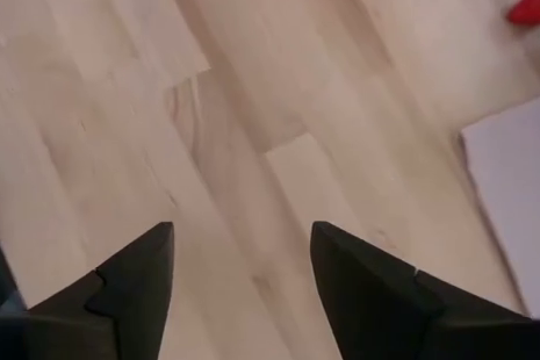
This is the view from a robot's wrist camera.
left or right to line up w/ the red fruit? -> Right
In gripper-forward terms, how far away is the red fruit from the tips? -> 24 cm
